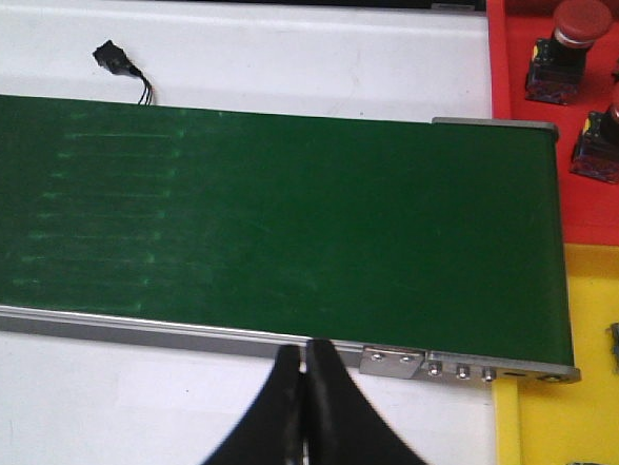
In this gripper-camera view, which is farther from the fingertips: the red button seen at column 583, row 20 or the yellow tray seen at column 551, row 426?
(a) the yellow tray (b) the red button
(b) the red button

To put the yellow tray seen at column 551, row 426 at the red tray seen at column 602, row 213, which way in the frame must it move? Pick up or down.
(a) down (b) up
(b) up

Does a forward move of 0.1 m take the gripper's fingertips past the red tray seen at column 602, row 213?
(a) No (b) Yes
(a) No

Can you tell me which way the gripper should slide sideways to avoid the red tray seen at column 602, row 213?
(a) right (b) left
(b) left

